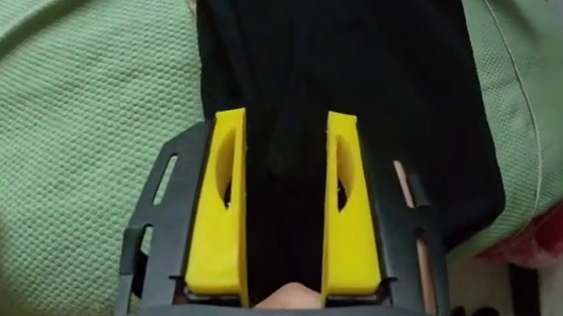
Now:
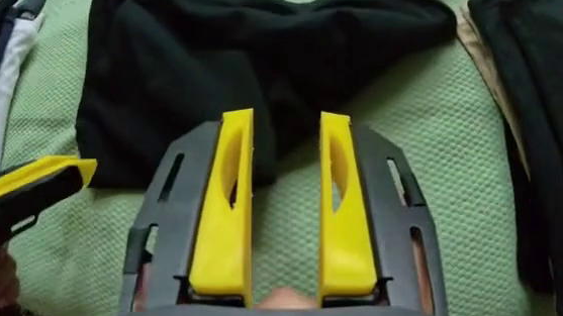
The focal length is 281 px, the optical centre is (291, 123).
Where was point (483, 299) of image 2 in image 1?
hidden
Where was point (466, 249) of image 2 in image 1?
hidden
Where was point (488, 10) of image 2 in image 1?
out of view
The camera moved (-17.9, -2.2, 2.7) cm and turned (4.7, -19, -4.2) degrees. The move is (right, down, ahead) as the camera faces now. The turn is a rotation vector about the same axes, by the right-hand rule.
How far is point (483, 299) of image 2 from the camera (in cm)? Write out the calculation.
Match in image 1: hidden, so can't triangulate
Depth by eye ≈ 16.8 cm
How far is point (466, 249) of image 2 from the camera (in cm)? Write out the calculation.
Match in image 1: hidden, so can't triangulate
Depth by eye ≈ 18.4 cm
